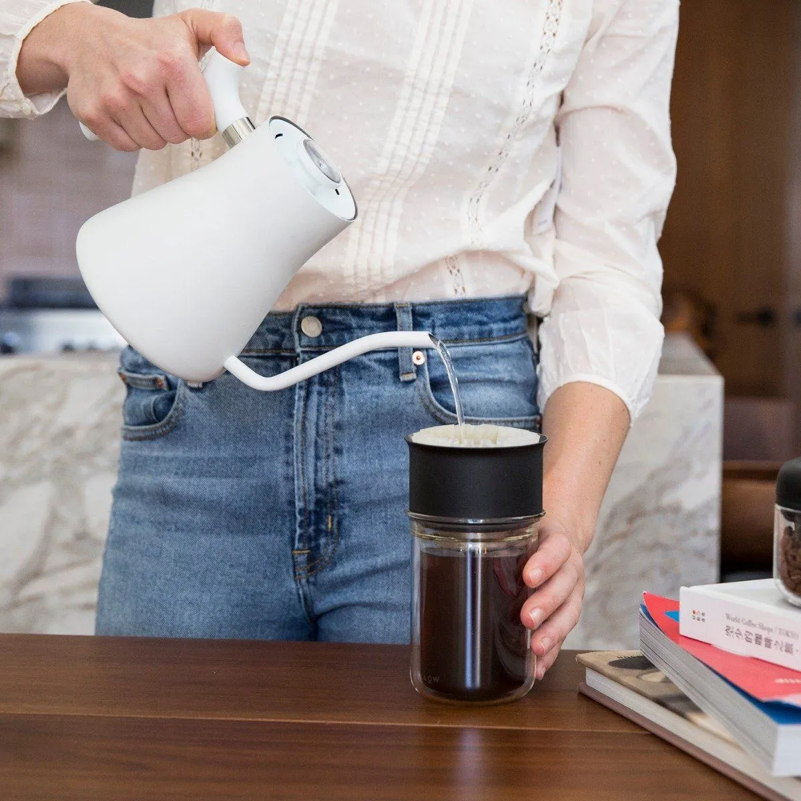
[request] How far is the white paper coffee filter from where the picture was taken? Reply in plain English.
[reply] The camera is 1.10m from the white paper coffee filter.
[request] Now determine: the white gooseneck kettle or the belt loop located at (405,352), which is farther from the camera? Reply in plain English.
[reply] The belt loop.
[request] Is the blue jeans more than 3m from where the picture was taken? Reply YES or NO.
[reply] NO
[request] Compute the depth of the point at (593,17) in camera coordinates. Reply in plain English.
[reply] I'd estimate 1.37m.
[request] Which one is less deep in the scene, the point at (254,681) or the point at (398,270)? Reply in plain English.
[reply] Going with the point at (254,681).
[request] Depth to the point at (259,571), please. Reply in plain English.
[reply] The camera is 1.30m from the point at (259,571).
